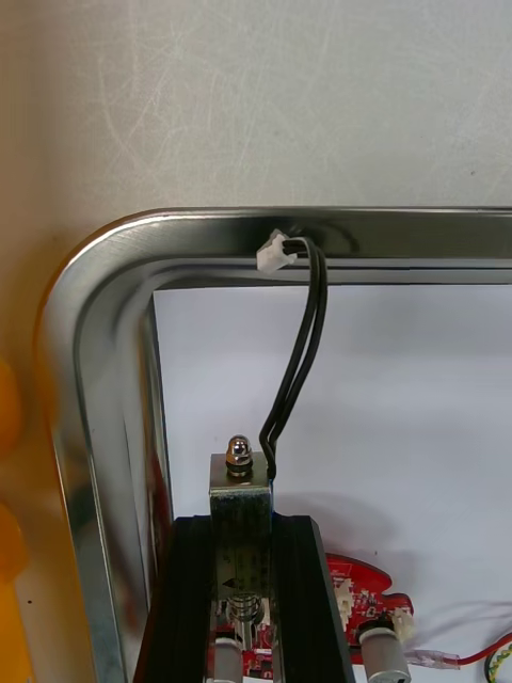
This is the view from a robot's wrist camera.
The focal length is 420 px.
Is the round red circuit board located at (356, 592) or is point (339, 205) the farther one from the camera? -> The round red circuit board located at (356, 592).
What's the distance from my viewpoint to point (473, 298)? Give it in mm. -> 132 mm.
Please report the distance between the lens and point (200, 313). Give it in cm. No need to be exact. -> 13 cm.
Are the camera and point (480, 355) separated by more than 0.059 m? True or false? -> True.
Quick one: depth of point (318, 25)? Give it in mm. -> 110 mm.
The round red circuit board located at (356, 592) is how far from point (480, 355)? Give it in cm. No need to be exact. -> 10 cm.
